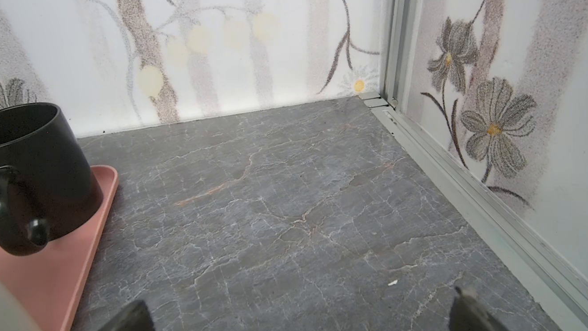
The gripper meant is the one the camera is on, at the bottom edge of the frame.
(1) Tell me the gap between the fingertips and the pink tray at (43,277). Give it in meters. Answer in a sentence.
Solution: The pink tray at (43,277) lies roughly 0.267 m from the fingertips.
